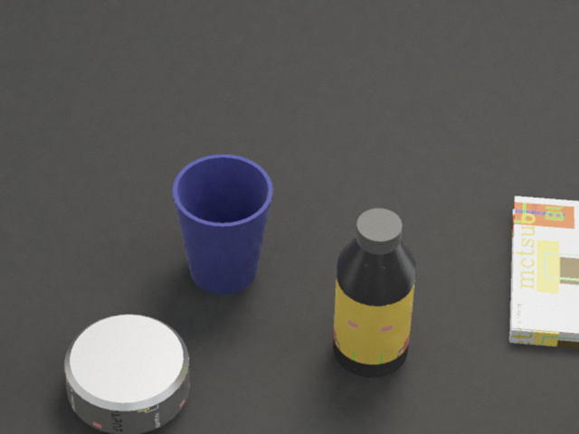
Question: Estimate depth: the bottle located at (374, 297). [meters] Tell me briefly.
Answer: Close to 1.35m.

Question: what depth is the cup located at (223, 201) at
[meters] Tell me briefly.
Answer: Estimated at 1.46m.

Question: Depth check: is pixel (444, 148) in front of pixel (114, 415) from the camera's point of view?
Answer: No

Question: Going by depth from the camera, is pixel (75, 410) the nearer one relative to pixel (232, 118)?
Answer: Yes

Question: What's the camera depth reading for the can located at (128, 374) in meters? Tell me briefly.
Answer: Roughly 1.36m.

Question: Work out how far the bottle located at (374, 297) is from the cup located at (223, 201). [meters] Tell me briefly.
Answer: Best guess: 0.17m.

